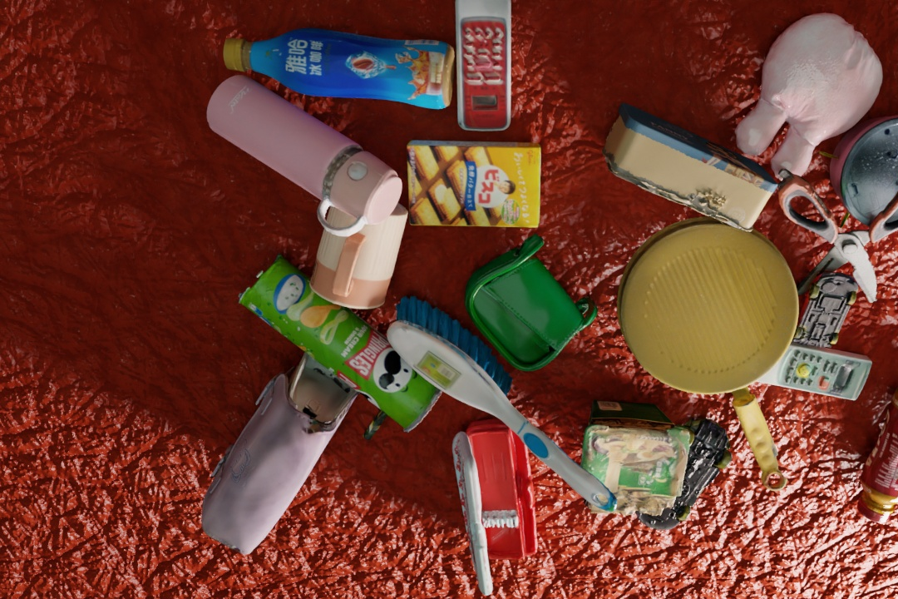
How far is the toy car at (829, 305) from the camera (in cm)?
85.9
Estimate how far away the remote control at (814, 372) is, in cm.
90.5
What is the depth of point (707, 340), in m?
0.834
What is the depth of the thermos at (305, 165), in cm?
74.1
